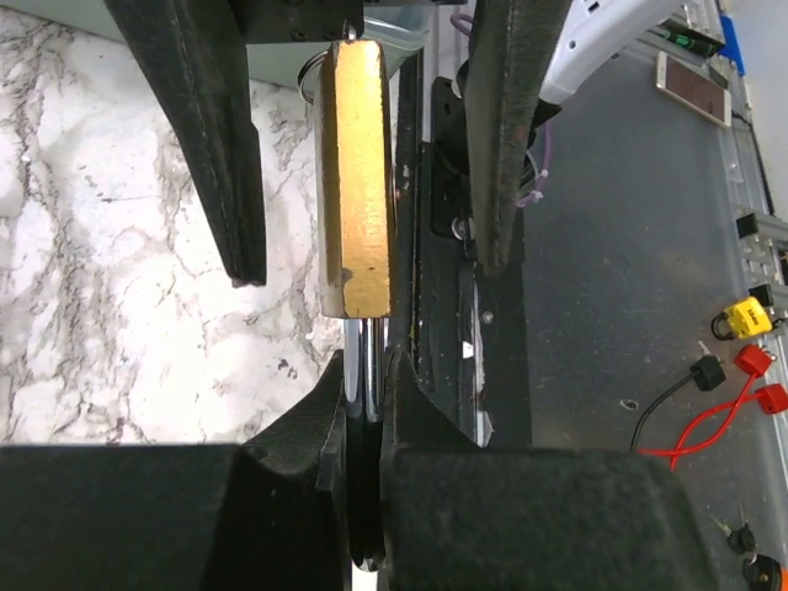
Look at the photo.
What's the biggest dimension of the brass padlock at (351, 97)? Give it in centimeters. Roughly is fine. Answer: 5
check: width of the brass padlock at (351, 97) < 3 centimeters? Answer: Yes.
